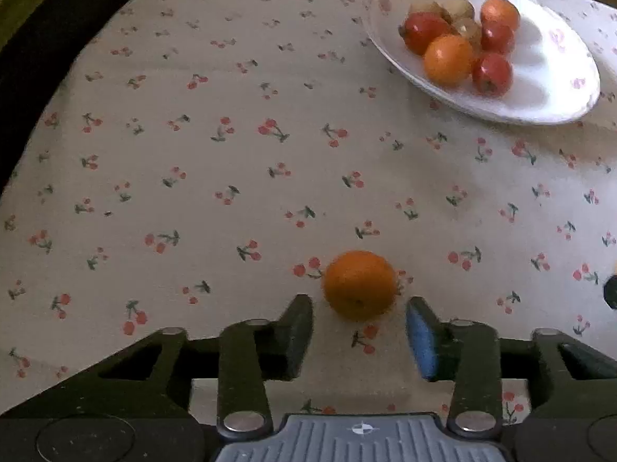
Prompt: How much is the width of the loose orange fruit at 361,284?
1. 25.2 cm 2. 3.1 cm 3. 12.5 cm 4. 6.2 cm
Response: 2

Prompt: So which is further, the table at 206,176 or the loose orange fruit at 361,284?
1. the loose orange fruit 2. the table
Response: 2

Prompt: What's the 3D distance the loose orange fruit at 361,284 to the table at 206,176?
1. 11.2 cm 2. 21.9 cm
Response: 1

